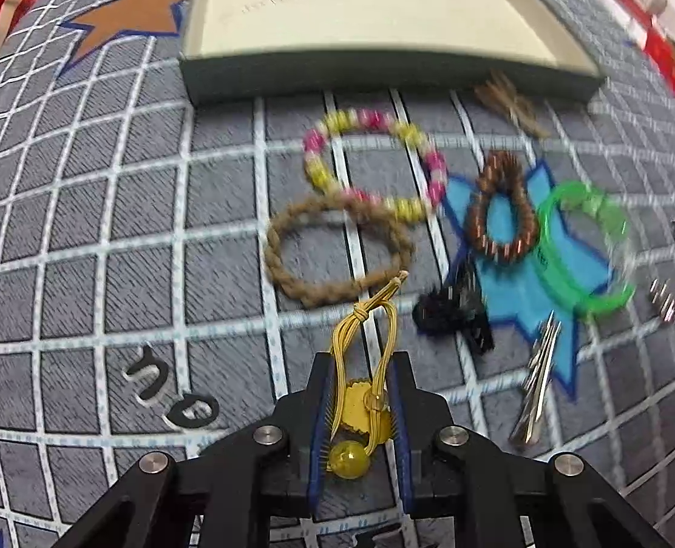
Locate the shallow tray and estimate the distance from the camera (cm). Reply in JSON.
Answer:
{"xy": [396, 81], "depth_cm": 19.3}

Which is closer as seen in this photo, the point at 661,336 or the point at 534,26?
the point at 661,336

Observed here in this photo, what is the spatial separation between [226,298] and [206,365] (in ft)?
0.094

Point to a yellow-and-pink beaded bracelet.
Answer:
(377, 163)

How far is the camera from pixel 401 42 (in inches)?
8.44

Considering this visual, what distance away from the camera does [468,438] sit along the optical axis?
0.075 m

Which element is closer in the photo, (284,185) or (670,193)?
(284,185)

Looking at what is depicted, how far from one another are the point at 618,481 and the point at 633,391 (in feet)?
0.167

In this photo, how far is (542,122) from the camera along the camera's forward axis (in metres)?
0.209

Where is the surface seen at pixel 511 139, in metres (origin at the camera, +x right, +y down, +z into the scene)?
(0.104, -0.081, 0.199)

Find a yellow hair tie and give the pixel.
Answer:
(359,387)

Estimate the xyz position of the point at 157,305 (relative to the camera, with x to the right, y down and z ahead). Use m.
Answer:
(-0.076, 0.014, 0.145)

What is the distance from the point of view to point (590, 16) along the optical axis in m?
0.310

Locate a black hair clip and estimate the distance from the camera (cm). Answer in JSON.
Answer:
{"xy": [450, 311], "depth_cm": 14.4}

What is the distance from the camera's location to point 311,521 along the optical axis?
4.80 inches

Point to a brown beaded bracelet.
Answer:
(502, 208)

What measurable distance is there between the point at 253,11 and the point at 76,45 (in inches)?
5.78

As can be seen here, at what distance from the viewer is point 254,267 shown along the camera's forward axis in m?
0.155

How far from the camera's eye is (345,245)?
163mm

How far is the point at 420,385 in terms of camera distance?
0.145 metres

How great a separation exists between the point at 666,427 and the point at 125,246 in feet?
1.017

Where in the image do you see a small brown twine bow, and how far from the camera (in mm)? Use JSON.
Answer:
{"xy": [511, 99], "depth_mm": 195}
